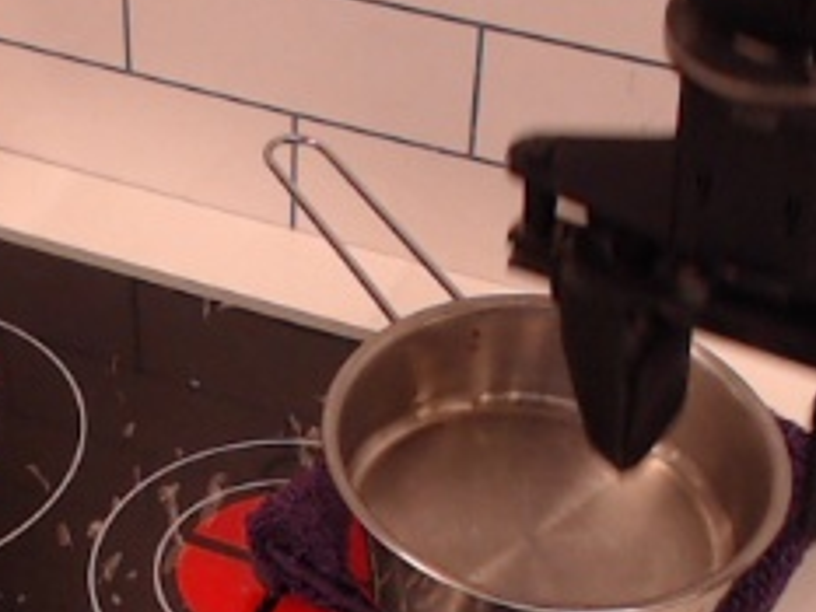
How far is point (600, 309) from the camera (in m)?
0.398
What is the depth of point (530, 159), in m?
0.396
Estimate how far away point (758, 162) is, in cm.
35.5
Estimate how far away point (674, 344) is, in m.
0.426
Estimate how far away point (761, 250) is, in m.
0.368
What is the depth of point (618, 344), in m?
0.403
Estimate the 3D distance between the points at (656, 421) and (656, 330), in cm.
2.8
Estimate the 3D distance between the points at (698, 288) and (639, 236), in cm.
1.5
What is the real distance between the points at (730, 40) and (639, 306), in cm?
6.8
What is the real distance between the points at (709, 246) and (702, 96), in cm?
3.2
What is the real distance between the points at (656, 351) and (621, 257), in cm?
2.8
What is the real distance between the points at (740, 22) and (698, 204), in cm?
3.9
